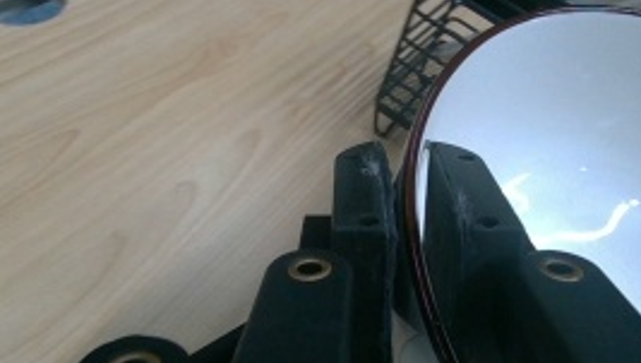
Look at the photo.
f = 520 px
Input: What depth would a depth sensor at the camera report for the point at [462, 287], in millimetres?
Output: 75 mm.
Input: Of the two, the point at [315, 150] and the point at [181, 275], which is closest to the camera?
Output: The point at [181, 275].
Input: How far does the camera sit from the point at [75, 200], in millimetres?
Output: 251 mm.
